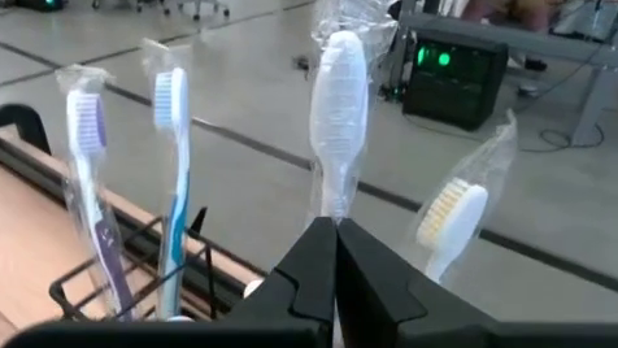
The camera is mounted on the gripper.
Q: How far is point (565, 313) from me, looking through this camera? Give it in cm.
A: approximately 142.5 centimeters
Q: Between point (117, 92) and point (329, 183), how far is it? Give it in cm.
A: approximately 284.4 centimeters
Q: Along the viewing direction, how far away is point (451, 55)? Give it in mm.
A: approximately 2438 millimeters
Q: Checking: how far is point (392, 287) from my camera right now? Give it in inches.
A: approximately 2.7 inches
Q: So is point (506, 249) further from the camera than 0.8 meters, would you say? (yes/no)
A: yes
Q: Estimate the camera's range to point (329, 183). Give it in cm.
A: approximately 11.4 centimeters
